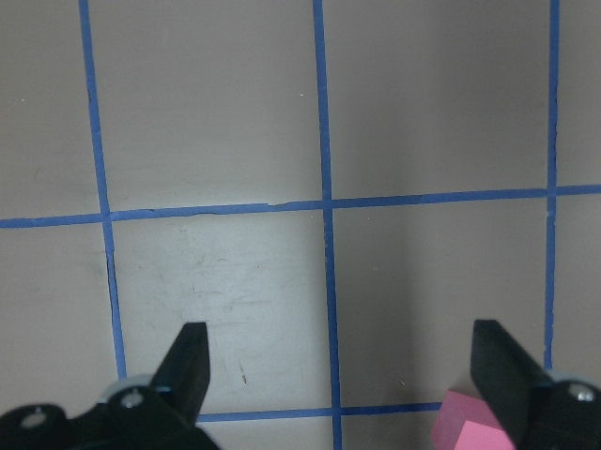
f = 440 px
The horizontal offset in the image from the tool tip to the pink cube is 0.14 m to the right.
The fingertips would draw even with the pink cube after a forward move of 0.24 m.
